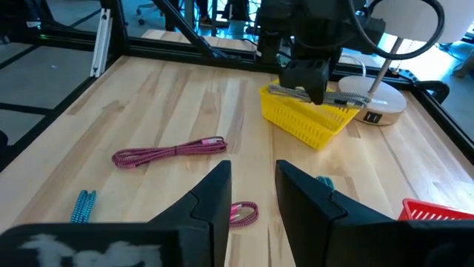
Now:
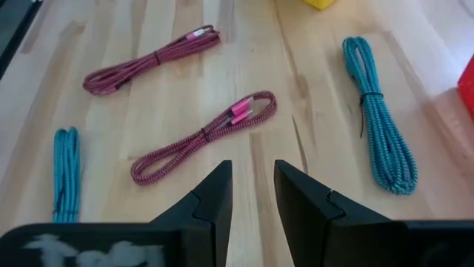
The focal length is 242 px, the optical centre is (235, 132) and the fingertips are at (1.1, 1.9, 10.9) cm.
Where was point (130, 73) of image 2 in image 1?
[152, 157]
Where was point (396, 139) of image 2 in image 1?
out of view
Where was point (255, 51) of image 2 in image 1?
[251, 165]
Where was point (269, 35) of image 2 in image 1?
[263, 155]
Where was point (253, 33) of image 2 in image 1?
[252, 151]
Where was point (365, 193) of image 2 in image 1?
out of view
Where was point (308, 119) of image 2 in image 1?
[279, 232]
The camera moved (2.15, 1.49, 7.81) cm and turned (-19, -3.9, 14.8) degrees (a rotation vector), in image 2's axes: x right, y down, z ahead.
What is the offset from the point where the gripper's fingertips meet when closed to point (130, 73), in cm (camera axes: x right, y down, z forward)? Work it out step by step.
Same point in image 1: (152, 157)
Lens distortion: small
Corrected for the turn = (152, 157) rotated by (19, 3.9, -14.8) degrees = (168, 95)
Parallax in x = 168 - 130 = 38 px
Pixels from centre = 168 - 235 = -67 px
Depth = (focal length · move right - pixels from centre · move ahead) / parallax = (242 · 2.15 - (-67) · 7.81) / 38 = (520.3 - (-523.27)) / 38 = 1043.57 / 38 = 27.5 cm
Right of the camera = (x - centre x) · depth / focal length = (130 - 235) · 27.5 / 242 = -11.9 cm
Down from the camera = (y - centre y) · depth / focal length = (73 - 132) · 27.5 / 242 = -6.7 cm
From the fingertips = (right, down, depth) - fingertips = (-11.9, -6.7, 27.5) - (1.1, 1.9, 10.9) = (-13.0, -8.6, 16.6) cm
Between the fingers? no
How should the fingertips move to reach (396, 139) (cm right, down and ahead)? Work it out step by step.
Same point in image 1: out of view, so can't triangulate
Depth ≈ 19.7 cm
Right of the camera ≈ 13.3 cm
Down from the camera ≈ 0.5 cm
From the fingertips = (right, down, depth) - fingertips = (13.3, 0.5, 19.7) - (1.1, 1.9, 10.9) = (12.2, -1.4, 8.8) cm
Between the fingers? no
